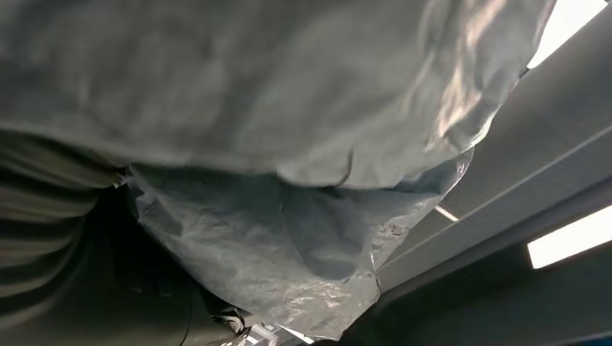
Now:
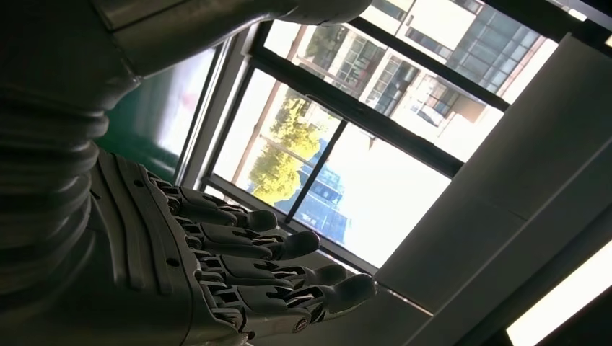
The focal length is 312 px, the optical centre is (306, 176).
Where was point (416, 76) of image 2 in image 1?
out of view
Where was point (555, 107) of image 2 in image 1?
out of view
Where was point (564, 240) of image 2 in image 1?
out of view
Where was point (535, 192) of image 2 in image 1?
out of view
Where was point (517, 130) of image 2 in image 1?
out of view
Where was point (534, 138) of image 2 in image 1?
out of view
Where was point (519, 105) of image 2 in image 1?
out of view
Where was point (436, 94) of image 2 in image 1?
out of view
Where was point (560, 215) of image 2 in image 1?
out of view
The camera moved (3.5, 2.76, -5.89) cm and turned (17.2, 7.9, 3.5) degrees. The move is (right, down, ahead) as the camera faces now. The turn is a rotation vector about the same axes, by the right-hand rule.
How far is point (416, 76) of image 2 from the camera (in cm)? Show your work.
Same point in image 1: out of view, so can't triangulate
Estimated depth: about 252.9 cm
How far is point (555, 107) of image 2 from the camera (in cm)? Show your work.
Same point in image 1: out of view, so can't triangulate
Estimated depth: about 209.6 cm
